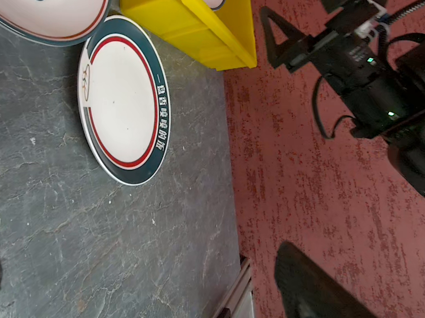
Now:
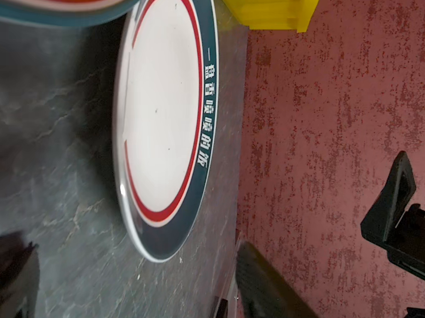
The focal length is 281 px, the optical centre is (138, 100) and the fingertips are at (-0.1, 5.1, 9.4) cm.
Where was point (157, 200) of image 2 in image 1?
[120, 154]
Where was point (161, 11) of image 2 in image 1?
[112, 50]
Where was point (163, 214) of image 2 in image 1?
[125, 163]
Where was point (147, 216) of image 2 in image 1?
[110, 155]
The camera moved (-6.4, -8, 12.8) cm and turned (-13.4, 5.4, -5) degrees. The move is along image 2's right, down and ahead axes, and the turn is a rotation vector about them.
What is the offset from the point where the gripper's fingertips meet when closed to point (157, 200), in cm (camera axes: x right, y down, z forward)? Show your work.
Match in image 1: (120, 154)
Lens distortion: small
Corrected for the turn = (120, 154) rotated by (13.4, -5.4, 5) degrees = (92, 85)
Shift in y = 85 - 200 = -115 px
Pixels from centre = 85 - 100 = -15 px
Depth = (focal length · move down - pixels from centre · move ahead) / shift = (281 · (-8) - (-15) · 12.8) / (-115) = (-2248 - (-192)) / (-115) = -2056 / (-115) = 17.9 cm
Right of the camera ≈ 1.2 cm
Down from the camera ≈ 6.0 cm
Offset = (right, down, depth) - fingertips = (1.2, 6.0, 17.9) - (-0.1, 5.1, 9.4) = (1.3, 0.9, 8.5) cm
If I closed now, would that point be between the fingertips? no
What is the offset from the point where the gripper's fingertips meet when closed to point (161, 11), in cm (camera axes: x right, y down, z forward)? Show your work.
Match in image 1: (112, 50)
Lens distortion: small
Corrected for the turn = (112, 50) rotated by (13.4, -5.4, 5) degrees = (90, -27)
Shift in x = 90 - 161 = -71 px
Pixels from centre = 90 - 138 = -48 px
Depth = (focal length · move right - pixels from centre · move ahead) / shift = (281 · (-6.4) - (-48) · 12.8) / (-71) = (-1798.4 - (-614.4)) / (-71) = -1184 / (-71) = 16.7 cm
Right of the camera ≈ 1.4 cm
Down from the camera ≈ -5.0 cm
Offset = (right, down, depth) - fingertips = (1.4, -5.0, 16.7) - (-0.1, 5.1, 9.4) = (1.5, -10.1, 7.3) cm
If I closed now, would that point be between the fingertips? no
